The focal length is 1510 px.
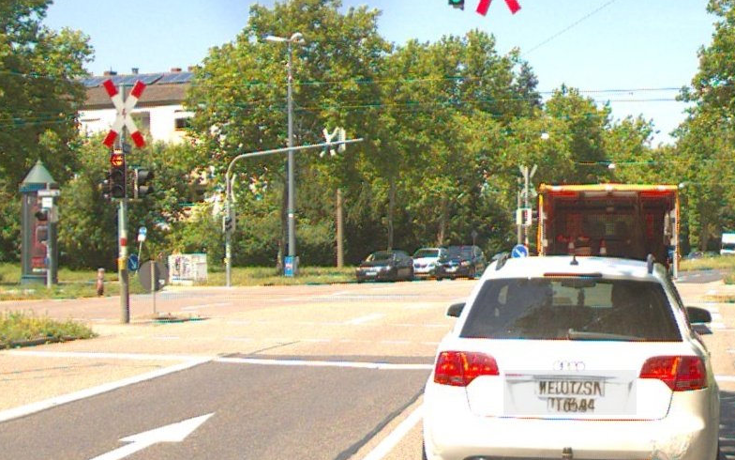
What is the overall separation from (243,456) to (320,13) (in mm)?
66879

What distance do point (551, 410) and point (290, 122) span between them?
72333 mm

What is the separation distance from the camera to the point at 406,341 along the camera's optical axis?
23.8 metres

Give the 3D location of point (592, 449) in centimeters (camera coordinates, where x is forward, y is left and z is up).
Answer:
(785, -118, -110)

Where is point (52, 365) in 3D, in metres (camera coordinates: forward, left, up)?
(19.77, 3.94, -1.63)

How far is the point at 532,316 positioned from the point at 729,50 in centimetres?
6124

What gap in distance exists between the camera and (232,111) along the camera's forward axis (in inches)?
2889

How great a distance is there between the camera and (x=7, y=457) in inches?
443

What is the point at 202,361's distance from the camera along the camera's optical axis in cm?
2008

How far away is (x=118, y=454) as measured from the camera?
1121cm

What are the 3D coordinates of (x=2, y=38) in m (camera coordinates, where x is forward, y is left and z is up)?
(70.01, 16.04, 8.06)

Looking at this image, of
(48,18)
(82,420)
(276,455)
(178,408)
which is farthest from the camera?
(48,18)

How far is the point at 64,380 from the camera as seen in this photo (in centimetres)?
1759

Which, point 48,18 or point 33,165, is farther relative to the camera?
point 48,18

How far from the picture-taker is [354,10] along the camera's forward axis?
76.2m

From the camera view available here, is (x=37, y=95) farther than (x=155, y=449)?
Yes

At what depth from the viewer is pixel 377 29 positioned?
7914 cm

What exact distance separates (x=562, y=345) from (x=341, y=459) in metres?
3.14

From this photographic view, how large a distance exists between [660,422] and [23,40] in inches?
2613

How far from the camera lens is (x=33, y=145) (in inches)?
2859

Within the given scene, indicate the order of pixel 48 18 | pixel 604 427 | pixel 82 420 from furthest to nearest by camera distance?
1. pixel 48 18
2. pixel 82 420
3. pixel 604 427

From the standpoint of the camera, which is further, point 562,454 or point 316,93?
point 316,93

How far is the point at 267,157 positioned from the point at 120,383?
58.5 meters
